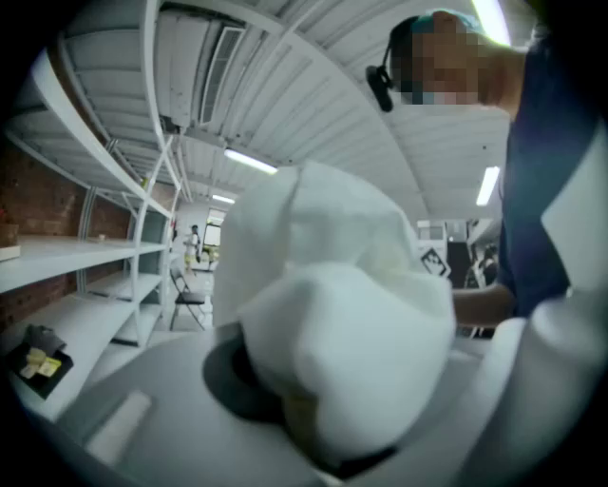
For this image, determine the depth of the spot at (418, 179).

2271 mm

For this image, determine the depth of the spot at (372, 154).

1990 mm

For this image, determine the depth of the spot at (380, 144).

1729 mm

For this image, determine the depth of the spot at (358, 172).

2565 mm

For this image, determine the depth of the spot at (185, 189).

3297 mm

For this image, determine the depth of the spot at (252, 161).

1954 mm

